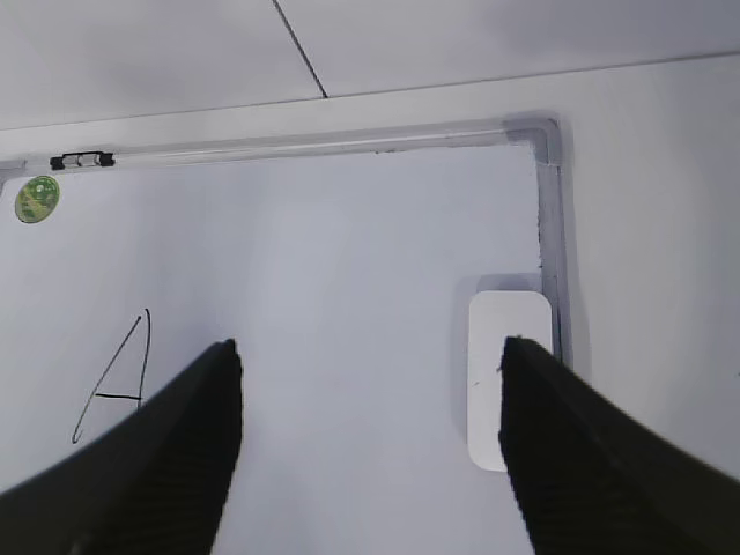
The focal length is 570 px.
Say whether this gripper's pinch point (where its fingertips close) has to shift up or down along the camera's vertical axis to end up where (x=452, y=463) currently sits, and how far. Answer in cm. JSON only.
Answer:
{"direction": "down", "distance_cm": 13.4}

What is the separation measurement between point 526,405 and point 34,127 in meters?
0.725

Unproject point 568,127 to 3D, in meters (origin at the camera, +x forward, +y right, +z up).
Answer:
(0.505, 0.173, 0.114)

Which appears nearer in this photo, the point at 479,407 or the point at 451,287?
the point at 479,407

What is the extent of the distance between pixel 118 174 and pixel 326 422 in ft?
1.155

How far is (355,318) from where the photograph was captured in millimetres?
494

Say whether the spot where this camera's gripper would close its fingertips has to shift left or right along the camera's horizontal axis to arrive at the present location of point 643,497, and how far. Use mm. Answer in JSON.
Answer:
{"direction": "right", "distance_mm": 33}

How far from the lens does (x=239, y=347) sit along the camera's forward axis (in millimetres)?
512

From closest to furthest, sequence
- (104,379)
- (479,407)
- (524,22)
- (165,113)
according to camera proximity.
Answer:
(479,407)
(524,22)
(104,379)
(165,113)

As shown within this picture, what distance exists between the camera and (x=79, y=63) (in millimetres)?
552

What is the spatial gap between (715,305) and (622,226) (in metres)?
0.089

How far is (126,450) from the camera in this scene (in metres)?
0.077

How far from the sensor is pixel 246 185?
1.856 ft

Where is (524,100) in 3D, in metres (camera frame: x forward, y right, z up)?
(0.524, 0.140, 0.144)

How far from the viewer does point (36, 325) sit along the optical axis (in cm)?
57.4

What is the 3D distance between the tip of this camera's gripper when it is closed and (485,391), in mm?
319

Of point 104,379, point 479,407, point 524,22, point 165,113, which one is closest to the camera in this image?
point 479,407

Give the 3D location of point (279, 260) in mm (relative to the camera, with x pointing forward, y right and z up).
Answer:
(530, -88, -4)

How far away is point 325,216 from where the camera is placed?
53.3cm

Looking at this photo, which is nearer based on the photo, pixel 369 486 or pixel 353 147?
pixel 369 486

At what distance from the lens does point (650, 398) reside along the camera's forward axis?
42.3 cm

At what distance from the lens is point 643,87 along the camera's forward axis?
50.0 cm

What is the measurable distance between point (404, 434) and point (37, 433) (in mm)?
349

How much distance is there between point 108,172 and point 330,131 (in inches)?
9.78

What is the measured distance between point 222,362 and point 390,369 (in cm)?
37.9

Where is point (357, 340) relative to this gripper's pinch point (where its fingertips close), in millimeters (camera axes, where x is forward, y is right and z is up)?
(366, -12, -47)

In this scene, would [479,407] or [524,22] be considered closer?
[479,407]
